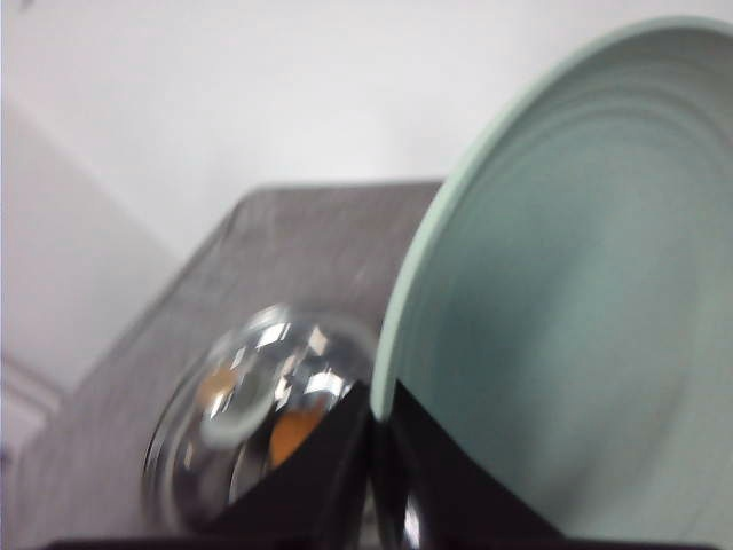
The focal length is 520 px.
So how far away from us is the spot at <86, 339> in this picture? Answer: ~150.1 cm
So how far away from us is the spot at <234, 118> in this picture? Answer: ~93.5 cm
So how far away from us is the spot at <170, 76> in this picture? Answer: ~92.7 cm
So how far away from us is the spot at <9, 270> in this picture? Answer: ~132.6 cm
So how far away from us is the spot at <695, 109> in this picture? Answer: ~15.8 cm
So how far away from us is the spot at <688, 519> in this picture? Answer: ~18.1 cm
